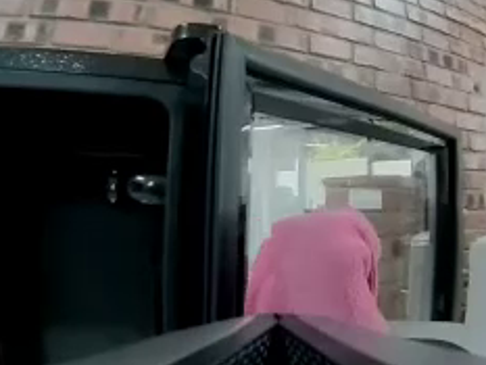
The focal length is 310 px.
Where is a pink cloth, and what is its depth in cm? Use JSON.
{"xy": [316, 265], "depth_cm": 13.5}
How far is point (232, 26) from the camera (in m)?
0.65
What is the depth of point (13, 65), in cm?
19.4
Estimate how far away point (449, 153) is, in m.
0.40
